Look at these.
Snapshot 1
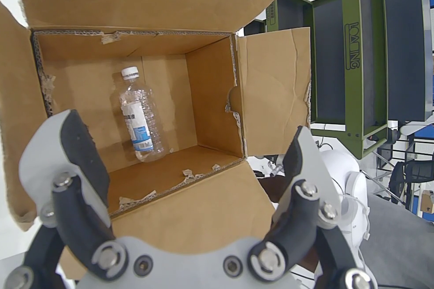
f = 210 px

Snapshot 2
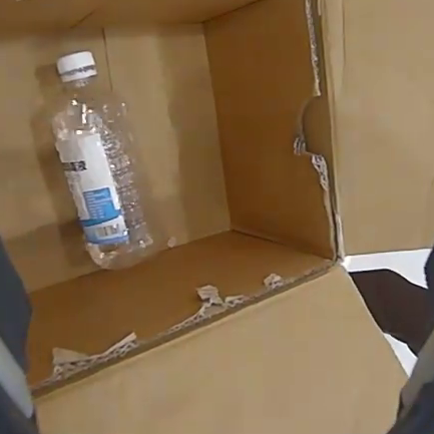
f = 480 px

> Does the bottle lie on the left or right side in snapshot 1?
left
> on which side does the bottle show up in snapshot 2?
left
